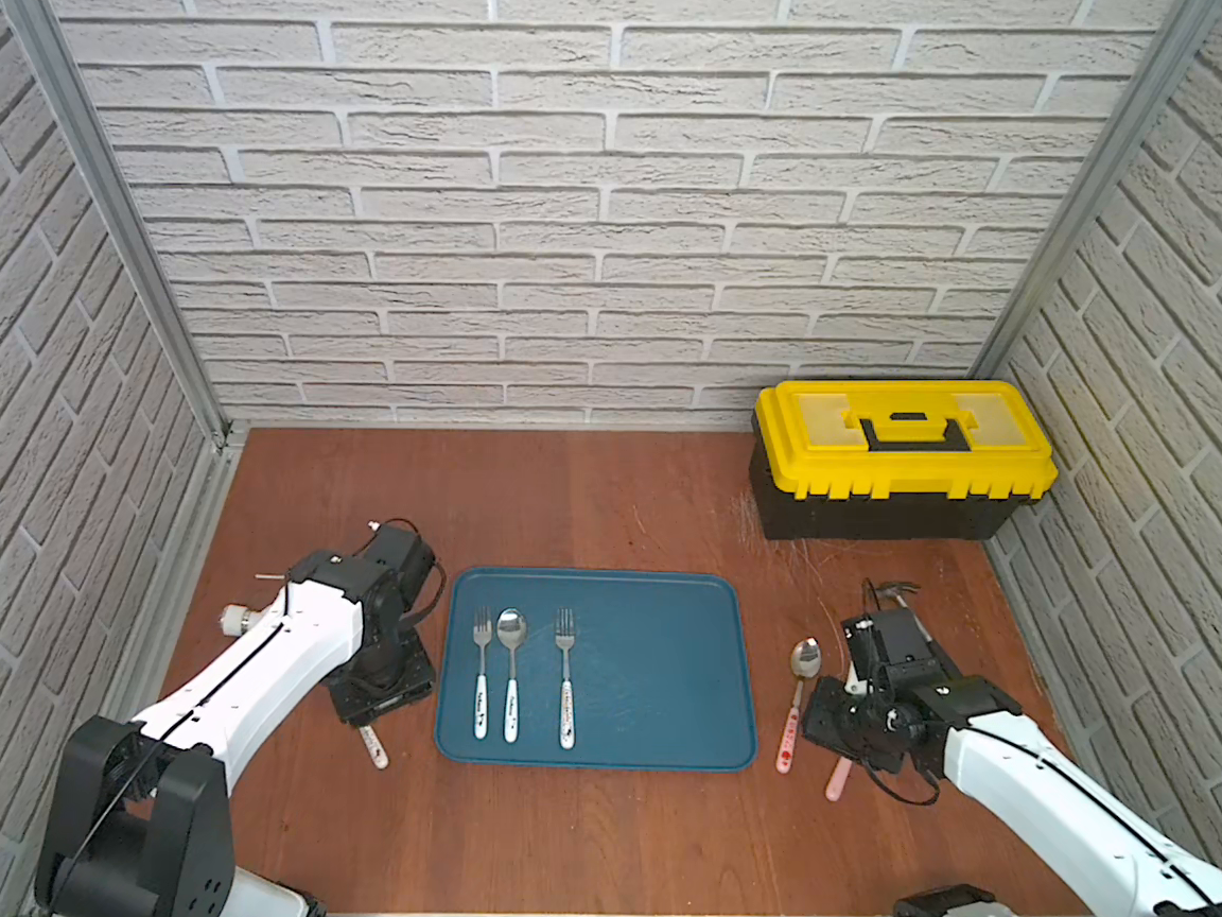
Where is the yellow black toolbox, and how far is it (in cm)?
(836, 459), 97.2 cm
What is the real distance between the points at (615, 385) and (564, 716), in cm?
53.4
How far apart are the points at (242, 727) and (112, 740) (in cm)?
7.0
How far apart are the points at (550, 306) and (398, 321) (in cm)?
22.3
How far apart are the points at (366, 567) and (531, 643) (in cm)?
39.8
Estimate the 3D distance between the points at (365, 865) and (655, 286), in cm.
81.0
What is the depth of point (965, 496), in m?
0.98
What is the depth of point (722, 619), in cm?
100.9
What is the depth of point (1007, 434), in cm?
99.1
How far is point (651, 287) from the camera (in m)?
1.07
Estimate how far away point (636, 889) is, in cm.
81.0
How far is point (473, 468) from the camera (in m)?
1.19
